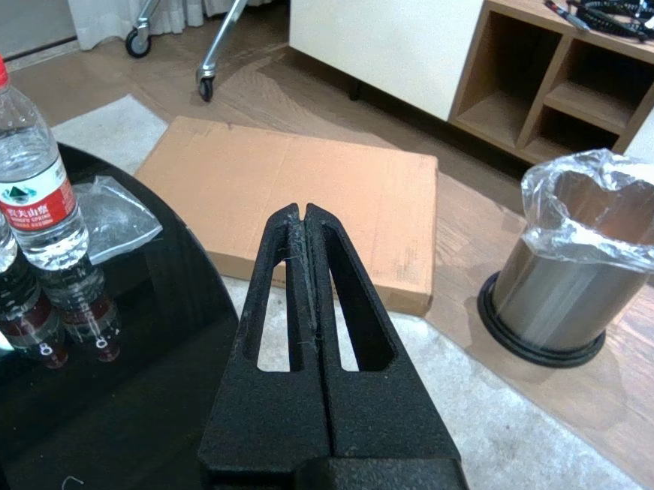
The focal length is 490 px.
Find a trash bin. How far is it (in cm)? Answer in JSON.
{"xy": [631, 220], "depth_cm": 81.8}
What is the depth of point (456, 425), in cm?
83.6
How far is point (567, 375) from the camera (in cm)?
90.0
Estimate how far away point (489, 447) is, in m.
0.809
